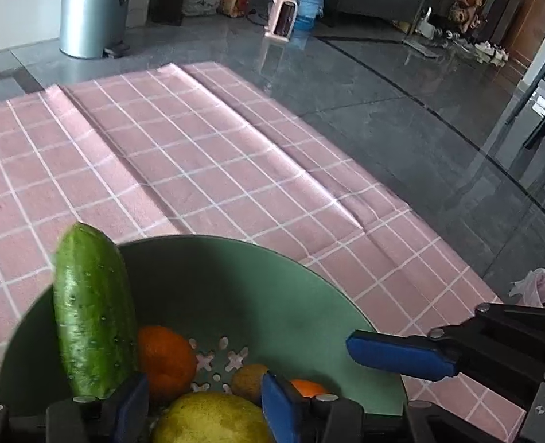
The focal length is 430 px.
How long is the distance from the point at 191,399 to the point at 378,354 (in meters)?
0.092

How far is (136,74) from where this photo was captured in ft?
1.671

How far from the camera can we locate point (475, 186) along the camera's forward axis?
156.5cm

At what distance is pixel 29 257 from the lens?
275mm

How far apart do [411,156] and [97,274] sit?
1.497 meters

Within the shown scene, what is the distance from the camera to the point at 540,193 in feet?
6.075

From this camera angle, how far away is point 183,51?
62.49 inches

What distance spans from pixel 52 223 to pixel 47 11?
144.5 centimetres

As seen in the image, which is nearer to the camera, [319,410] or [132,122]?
[319,410]

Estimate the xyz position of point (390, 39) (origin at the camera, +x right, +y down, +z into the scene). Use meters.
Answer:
(0.897, -1.339, 2.864)

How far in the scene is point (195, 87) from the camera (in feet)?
1.707

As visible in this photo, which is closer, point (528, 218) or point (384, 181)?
point (384, 181)

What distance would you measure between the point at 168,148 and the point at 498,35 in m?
5.696

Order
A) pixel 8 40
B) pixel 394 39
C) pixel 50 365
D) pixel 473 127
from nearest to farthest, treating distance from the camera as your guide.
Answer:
1. pixel 50 365
2. pixel 8 40
3. pixel 473 127
4. pixel 394 39

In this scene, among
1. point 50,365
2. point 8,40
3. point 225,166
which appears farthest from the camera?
point 8,40

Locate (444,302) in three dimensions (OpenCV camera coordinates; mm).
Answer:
(166, 72, 382)

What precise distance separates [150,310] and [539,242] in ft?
5.576

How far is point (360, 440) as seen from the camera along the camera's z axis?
0.079 m

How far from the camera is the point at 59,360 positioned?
0.173 m

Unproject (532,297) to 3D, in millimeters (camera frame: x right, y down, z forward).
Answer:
(557, 136, 776)

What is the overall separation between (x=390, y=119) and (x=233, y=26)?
2.948 ft

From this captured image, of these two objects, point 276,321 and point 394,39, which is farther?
point 394,39

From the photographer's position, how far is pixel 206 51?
1.645 m
